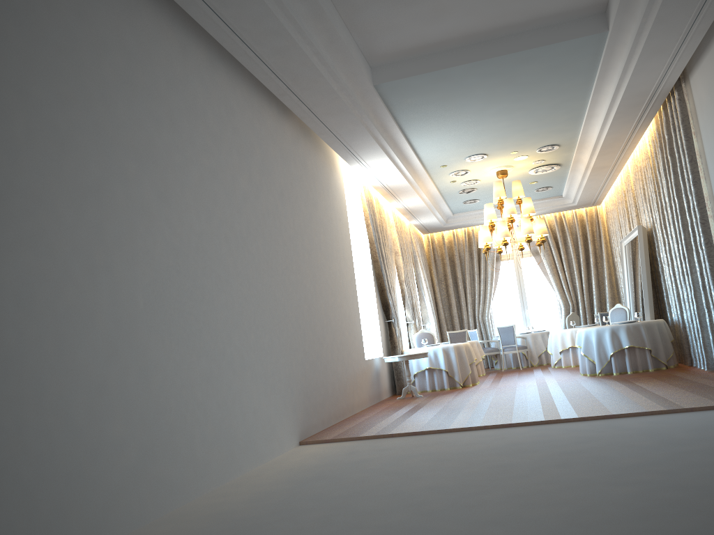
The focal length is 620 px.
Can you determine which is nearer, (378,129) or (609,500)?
(609,500)

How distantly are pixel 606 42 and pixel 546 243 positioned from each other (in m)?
10.1

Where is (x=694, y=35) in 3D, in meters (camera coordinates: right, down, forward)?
(3.90, -2.69, 7.14)

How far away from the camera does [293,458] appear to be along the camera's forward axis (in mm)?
6193

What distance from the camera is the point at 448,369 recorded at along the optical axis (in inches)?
465

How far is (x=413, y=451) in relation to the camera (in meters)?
5.71

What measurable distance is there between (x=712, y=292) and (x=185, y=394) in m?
7.32

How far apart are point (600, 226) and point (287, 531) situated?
606 inches

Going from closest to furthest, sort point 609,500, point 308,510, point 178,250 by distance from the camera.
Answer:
point 609,500 < point 308,510 < point 178,250

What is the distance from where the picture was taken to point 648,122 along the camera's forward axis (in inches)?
400

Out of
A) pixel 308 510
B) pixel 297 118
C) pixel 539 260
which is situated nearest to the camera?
pixel 308 510

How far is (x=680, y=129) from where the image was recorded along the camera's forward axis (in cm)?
909

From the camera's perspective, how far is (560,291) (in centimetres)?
1694

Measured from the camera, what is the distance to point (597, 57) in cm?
805

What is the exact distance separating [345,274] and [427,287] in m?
6.87

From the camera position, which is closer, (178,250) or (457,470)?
(457,470)

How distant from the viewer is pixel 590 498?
11.5 feet

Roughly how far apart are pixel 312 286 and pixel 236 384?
2768mm

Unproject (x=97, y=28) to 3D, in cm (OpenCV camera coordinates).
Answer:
(-188, -174, 450)

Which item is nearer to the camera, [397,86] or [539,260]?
[397,86]

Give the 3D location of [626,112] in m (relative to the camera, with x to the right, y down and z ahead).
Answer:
(4.16, -2.40, 9.55)

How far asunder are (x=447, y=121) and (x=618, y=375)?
506 centimetres

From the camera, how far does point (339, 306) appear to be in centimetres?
939
